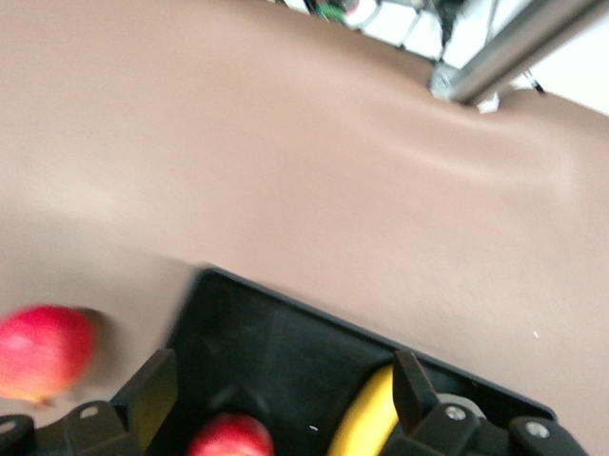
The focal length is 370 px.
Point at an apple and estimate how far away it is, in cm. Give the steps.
Position in the image: (231, 438)
Edge pixels: (196, 434), (269, 434)
Size in pixels = 269 − 196 = 73 px
Real size ≈ 6.4 cm
Distance from the camera = focal length × real size ÷ size in pixels = 370 × 6.4 ÷ 73 = 32.4 cm
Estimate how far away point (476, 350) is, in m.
0.399
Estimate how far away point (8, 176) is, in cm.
35.7
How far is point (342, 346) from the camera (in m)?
0.381
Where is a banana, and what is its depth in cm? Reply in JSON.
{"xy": [366, 426], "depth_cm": 33.4}
